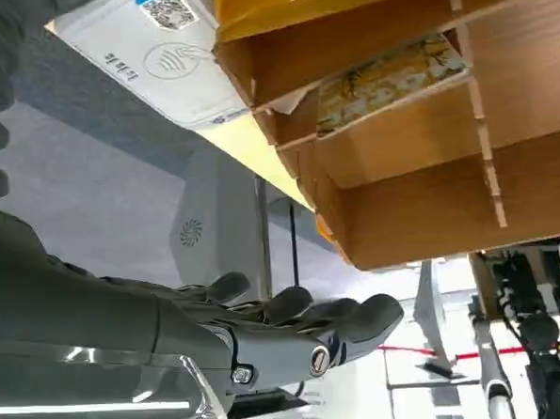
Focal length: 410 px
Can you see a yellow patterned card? yes
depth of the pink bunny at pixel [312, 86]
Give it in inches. no pink bunny in view
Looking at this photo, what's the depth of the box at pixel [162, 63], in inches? 9.5 inches
